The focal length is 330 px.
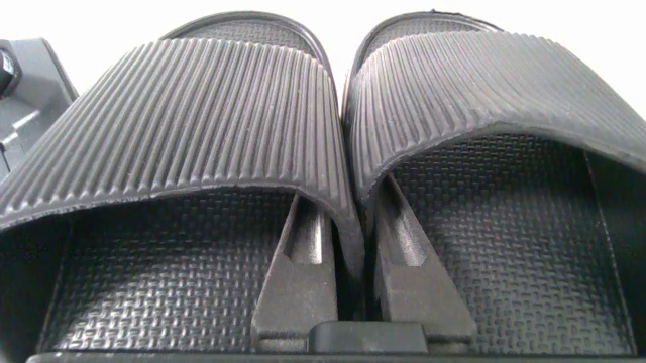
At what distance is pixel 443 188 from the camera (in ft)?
0.400

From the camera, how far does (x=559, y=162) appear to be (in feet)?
0.419

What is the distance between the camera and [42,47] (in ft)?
1.170

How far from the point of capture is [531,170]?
130mm

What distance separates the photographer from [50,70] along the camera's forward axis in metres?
0.351

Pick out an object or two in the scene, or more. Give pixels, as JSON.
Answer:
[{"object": "black slippers", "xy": [202, 120]}]

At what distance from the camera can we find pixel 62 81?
0.354 meters

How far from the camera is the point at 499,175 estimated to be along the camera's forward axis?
129 millimetres
